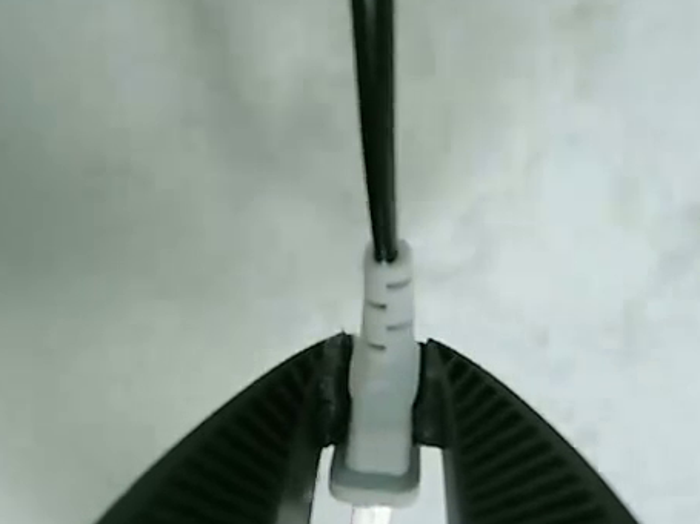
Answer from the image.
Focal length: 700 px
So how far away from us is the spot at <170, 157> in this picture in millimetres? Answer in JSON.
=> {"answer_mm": 146}
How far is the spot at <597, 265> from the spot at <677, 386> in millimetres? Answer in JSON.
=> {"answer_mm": 39}
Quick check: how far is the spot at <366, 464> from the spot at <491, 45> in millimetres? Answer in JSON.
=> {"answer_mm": 79}
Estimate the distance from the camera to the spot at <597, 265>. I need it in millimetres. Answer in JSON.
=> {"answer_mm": 146}
